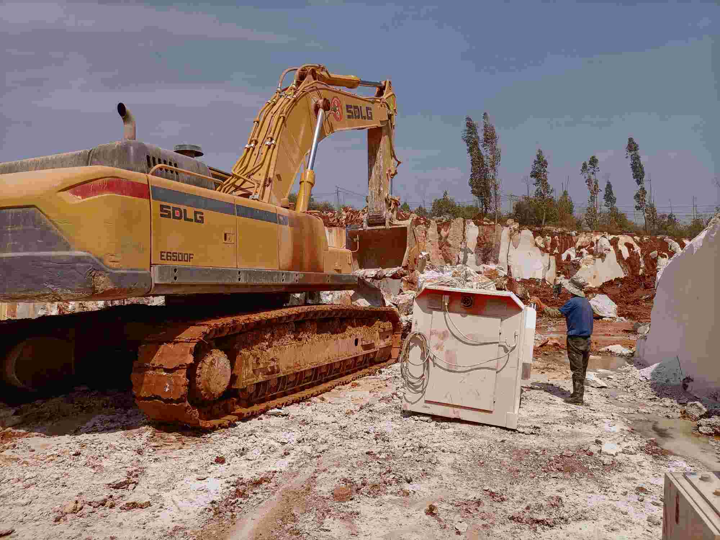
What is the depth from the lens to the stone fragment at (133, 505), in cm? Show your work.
Edge pixels: (119, 507), (150, 503)
Actual size parallel to the image plane ≈ 20.7 cm
Apparent size = √((150 - 119)² + (507 - 503)²) = 31 px
Focal length ≈ 570 px
Depth = focal length × actual size / apparent size = 570 × 20.7 / 31 = 380.6 cm
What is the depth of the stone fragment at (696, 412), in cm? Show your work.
Edge pixels: (681, 411), (708, 411)
Actual size parallel to the image plane ≈ 29.4 cm
Apparent size = 708 - 681 = 27 px
Depth = focal length × actual size / apparent size = 570 × 29.4 / 27 = 620.7 cm
